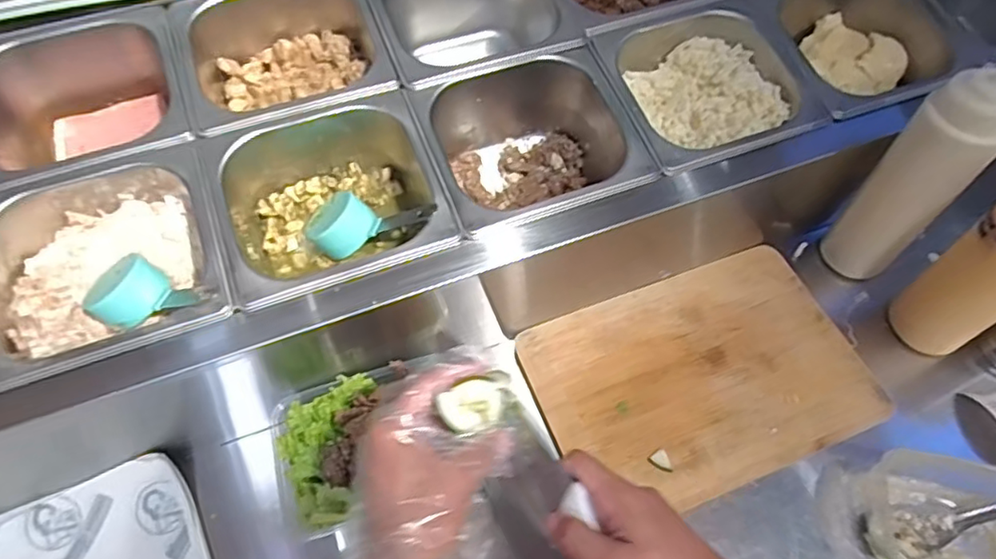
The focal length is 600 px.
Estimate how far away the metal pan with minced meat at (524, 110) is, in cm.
55.6
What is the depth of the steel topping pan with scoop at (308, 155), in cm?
51.0
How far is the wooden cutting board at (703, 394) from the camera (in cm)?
55.9
